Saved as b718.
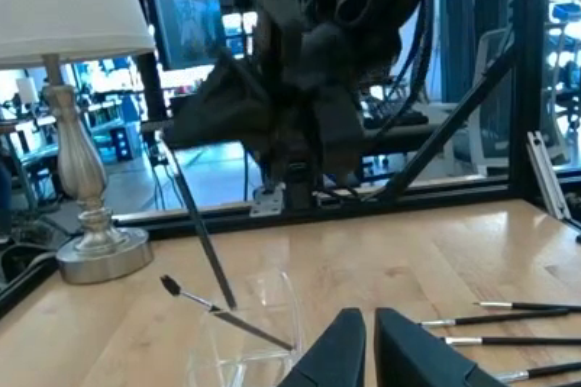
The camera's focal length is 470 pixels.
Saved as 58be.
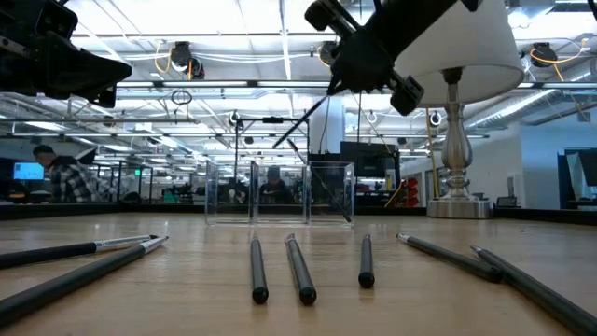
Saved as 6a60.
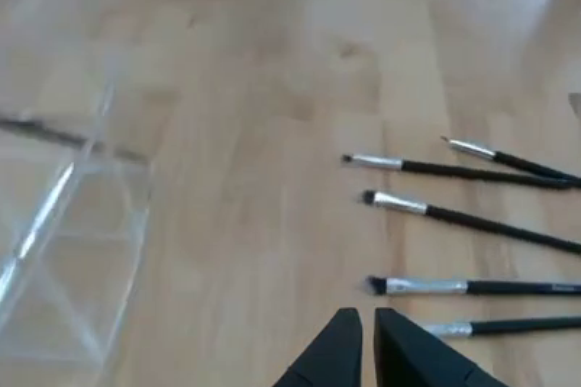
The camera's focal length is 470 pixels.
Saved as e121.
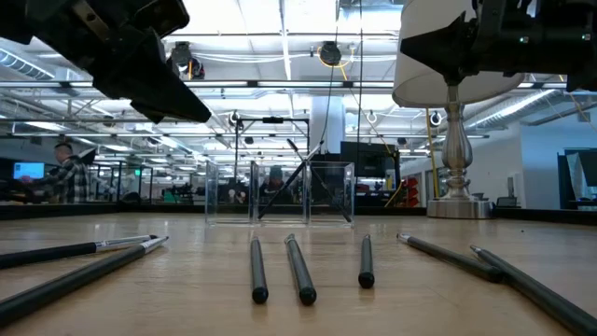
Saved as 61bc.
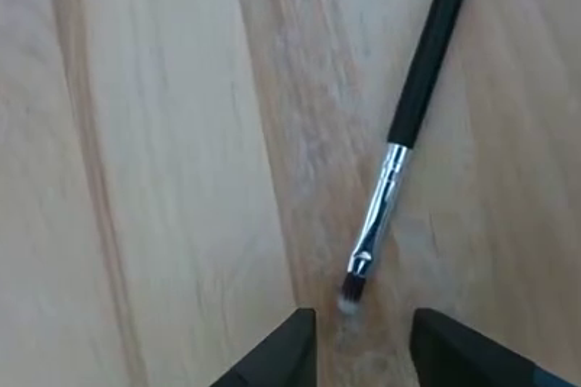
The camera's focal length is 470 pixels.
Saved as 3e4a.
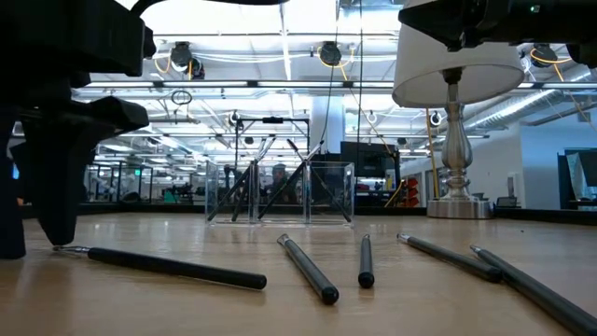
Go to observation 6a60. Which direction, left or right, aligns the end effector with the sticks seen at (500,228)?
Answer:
right
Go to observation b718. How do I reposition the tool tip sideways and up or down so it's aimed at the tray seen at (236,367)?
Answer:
left 0.082m, down 0.191m
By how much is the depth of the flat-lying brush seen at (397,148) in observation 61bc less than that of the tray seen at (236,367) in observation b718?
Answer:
0.318m
